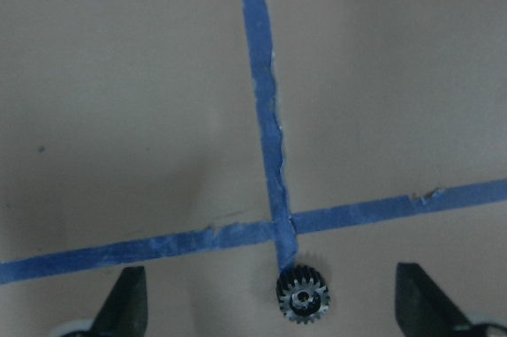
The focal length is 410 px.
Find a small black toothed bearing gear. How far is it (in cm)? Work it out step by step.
Position in the image: (303, 297)
Edge pixels: (296, 267), (309, 321)
Size in pixels = √((309 - 296)² + (321 - 267)²) = 56 px
Real size ≈ 2.4 cm
Depth = focal length × real size / size in pixels = 410 × 2.4 / 56 = 17.6 cm
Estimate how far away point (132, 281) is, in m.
0.132
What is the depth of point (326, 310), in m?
0.180
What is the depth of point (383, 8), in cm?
16.2
